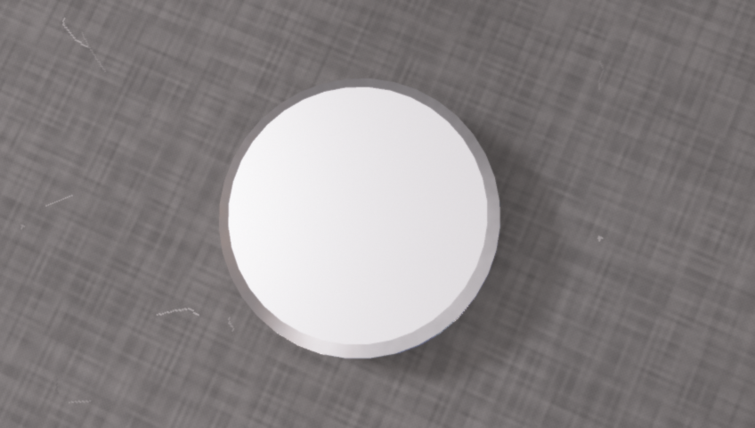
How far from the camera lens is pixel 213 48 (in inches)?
12.09

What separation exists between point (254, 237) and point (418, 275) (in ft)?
0.165

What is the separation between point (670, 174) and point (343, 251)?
0.114 metres

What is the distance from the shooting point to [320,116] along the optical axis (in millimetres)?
265

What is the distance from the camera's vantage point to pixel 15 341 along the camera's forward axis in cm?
29.7

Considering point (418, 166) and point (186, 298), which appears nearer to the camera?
point (418, 166)

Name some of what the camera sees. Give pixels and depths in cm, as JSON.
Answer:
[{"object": "can", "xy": [359, 218], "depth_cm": 25.9}]

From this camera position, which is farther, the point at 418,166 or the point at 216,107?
the point at 216,107

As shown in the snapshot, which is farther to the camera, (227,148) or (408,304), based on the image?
(227,148)

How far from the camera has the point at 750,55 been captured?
29.4cm

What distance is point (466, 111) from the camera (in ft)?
0.976

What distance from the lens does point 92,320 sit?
0.296 metres

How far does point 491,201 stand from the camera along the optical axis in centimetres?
25.8

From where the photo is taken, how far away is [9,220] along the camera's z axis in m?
0.303

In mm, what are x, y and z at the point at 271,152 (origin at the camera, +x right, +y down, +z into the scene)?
(-32, -19, 264)

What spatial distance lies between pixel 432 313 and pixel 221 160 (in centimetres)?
9.7

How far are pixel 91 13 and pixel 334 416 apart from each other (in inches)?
6.50

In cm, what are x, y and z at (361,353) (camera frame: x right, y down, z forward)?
(-0.5, 4.1, 25.6)
